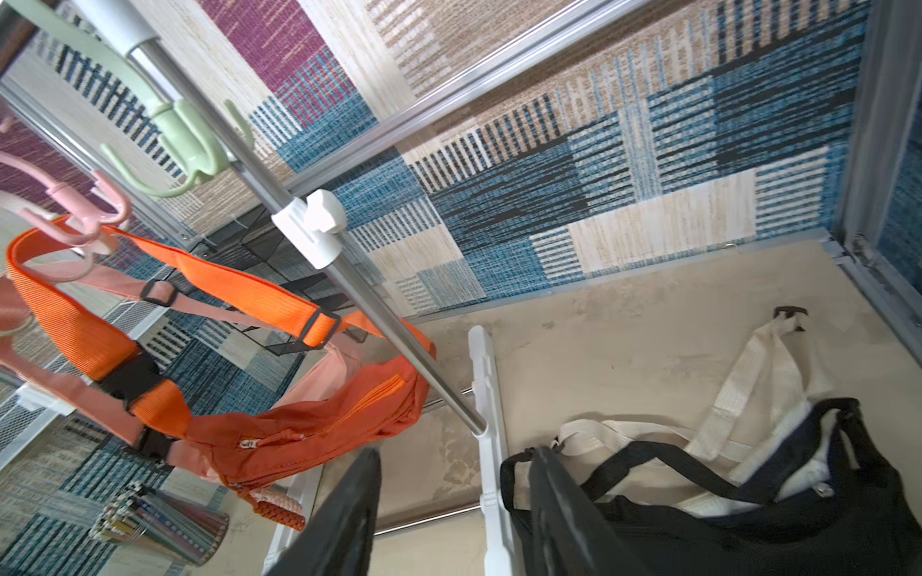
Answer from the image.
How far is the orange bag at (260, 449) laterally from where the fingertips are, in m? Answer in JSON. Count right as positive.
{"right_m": -0.228}
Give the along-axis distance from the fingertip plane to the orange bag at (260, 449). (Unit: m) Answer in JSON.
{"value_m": 0.193}
